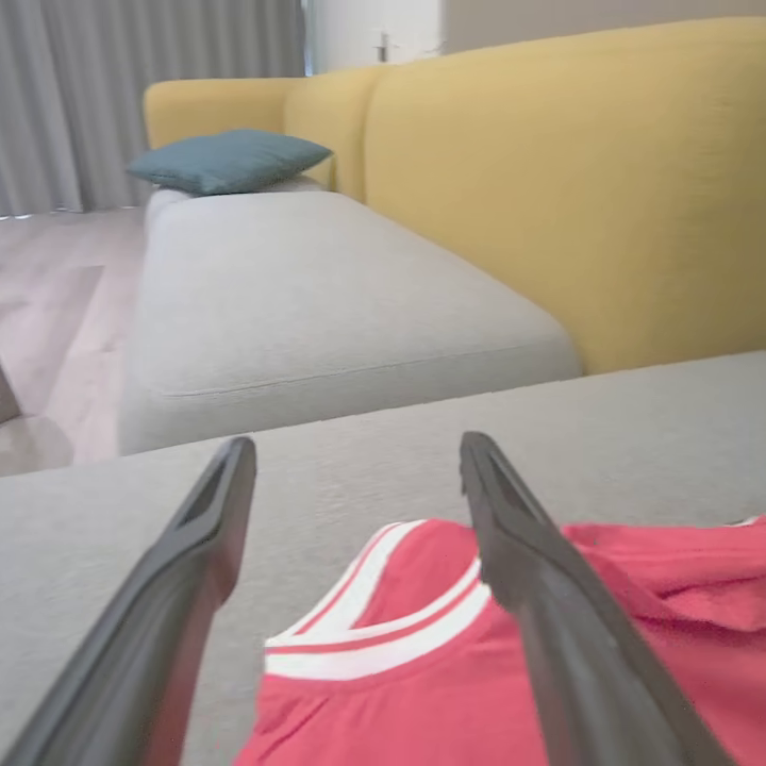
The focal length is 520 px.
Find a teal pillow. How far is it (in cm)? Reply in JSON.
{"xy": [239, 161], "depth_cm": 152.4}
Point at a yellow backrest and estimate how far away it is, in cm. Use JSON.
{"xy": [640, 163], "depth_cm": 57.9}
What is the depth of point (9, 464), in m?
0.99
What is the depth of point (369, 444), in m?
0.38
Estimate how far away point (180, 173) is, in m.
1.51
